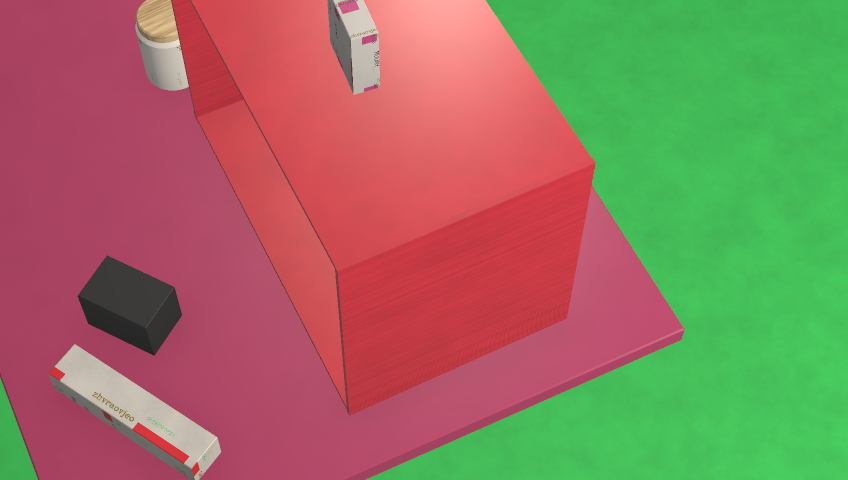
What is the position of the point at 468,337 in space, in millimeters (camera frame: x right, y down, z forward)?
(50, 109, 1671)

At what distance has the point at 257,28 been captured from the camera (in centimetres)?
156.8

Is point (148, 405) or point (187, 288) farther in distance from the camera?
point (187, 288)

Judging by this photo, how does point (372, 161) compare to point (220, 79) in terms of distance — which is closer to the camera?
point (372, 161)

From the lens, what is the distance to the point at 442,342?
1650mm

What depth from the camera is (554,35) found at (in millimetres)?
2775

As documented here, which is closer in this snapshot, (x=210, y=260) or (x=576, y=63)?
(x=210, y=260)

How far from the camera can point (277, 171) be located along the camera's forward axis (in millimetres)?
1854

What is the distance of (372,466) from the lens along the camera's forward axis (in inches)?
65.33

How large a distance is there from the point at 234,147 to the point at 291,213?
0.12m

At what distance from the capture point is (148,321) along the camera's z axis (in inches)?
65.89

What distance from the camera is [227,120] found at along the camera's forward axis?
189.4 cm

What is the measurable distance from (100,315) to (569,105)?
121.5cm

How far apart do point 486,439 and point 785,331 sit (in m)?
0.53

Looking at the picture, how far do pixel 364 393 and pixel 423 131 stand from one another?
12.91 inches

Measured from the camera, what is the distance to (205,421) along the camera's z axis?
168.5 cm

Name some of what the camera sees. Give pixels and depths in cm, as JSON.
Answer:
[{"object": "jar", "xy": [160, 45], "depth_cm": 184.5}]

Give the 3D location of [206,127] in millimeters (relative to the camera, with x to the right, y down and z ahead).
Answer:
(-274, -142, 1888)
